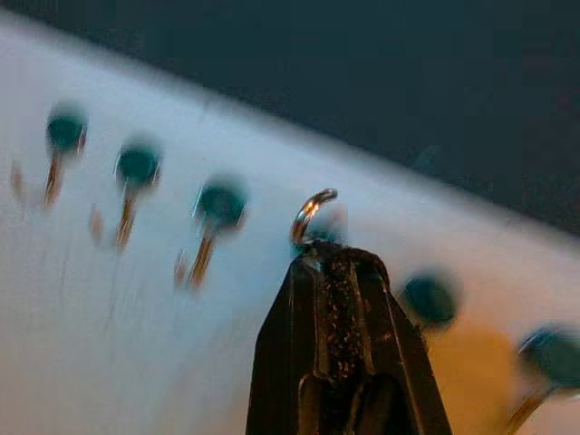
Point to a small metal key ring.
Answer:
(313, 211)

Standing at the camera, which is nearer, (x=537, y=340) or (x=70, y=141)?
(x=537, y=340)

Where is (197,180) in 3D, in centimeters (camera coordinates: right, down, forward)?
(-3.8, -1.3, 15.1)

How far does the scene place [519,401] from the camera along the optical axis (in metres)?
0.120

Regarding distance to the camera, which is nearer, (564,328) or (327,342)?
(327,342)

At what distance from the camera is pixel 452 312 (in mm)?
125

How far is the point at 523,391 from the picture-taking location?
0.393 ft

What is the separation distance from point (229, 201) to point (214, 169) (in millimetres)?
15

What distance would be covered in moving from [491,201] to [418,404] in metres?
0.089

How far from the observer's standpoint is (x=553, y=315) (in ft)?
0.395

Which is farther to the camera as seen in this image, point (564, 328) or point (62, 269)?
point (62, 269)

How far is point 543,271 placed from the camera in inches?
4.82

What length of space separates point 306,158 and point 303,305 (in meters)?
0.076

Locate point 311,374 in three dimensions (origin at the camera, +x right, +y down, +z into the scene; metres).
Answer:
(0.004, 0.028, 0.064)

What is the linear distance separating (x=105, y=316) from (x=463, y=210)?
0.485 feet

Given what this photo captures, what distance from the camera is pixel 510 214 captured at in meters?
0.126

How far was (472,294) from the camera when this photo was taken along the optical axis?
0.125 metres

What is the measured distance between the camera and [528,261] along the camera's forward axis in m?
0.123
